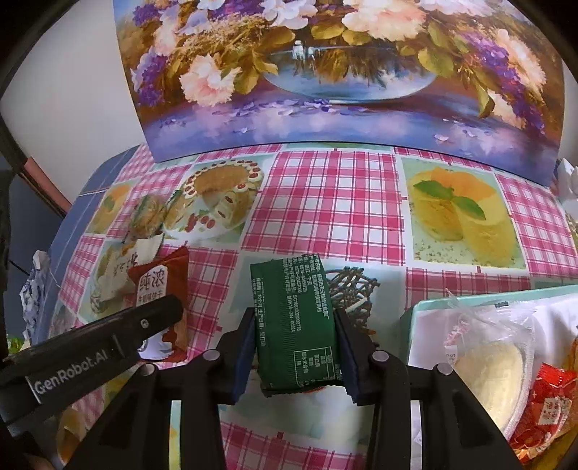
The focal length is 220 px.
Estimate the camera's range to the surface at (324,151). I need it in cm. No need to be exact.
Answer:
Around 21 cm.
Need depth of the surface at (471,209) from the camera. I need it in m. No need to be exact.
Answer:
Depth: 0.14 m.
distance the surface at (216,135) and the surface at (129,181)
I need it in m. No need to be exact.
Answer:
Roughly 0.20 m.
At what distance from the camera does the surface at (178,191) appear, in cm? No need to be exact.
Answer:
About 23 cm.
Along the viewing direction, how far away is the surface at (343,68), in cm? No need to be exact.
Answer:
I'd estimate 15 cm.
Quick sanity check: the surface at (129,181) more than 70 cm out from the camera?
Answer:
No.
